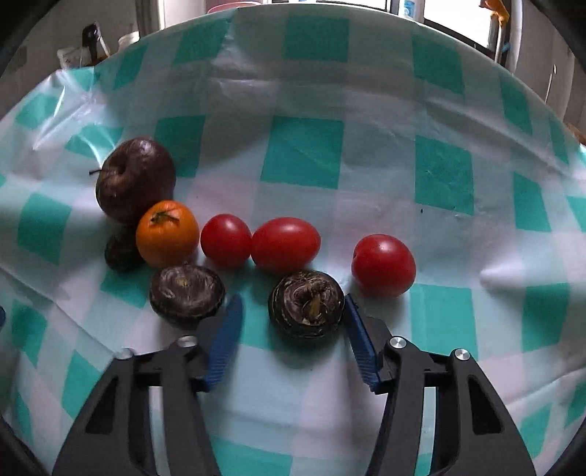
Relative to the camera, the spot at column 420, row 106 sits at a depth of 13.6 centimeters.
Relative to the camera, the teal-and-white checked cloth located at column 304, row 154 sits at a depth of 15.5 centimeters.
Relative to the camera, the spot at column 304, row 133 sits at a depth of 15.3 centimeters.
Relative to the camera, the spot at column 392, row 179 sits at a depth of 14.7 centimeters.
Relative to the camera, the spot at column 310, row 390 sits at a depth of 9.8 centimeters.
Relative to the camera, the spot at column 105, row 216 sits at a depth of 14.0 centimeters.
